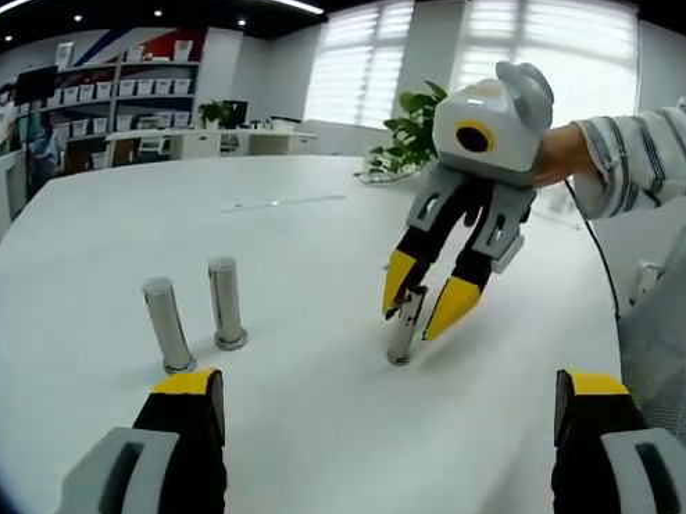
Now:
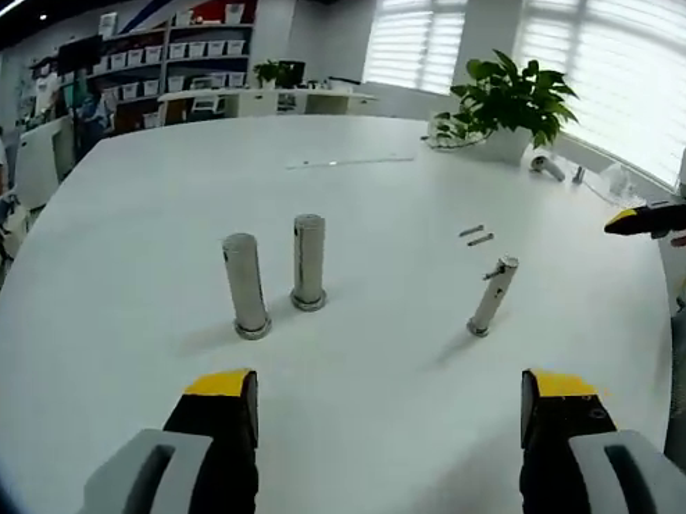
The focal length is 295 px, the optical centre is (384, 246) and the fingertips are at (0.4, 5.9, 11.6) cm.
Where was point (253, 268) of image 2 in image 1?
[172, 310]
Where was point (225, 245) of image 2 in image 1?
[145, 288]
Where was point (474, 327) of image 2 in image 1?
[392, 356]
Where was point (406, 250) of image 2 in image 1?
[327, 287]
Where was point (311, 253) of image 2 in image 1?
[227, 294]
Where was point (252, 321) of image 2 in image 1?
[176, 361]
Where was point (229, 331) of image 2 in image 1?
[159, 369]
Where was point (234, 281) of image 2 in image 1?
[157, 322]
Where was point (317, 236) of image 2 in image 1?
[230, 278]
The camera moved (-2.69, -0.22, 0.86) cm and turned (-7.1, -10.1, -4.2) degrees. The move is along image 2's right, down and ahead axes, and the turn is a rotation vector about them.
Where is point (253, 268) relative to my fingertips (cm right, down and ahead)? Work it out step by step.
In image 1: (172, 310)
Lens distortion: too large to triangulate
Depth ≈ 15.0 cm
Right of the camera ≈ -7.2 cm
Down from the camera ≈ 1.2 cm
Offset = (right, down, depth) - fingertips = (-7.2, 1.2, 15.0) - (0.4, 5.9, 11.6) = (-7.6, -4.7, 3.4) cm
Between the fingers? no
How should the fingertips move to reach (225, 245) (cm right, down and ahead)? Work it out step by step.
In image 1: (145, 288)
Lens distortion: too large to triangulate
Depth ≈ 13.9 cm
Right of the camera ≈ -8.3 cm
Down from the camera ≈ -0.1 cm
Offset = (right, down, depth) - fingertips = (-8.3, -0.1, 13.9) - (0.4, 5.9, 11.6) = (-8.7, -6.0, 2.3) cm
Between the fingers? no
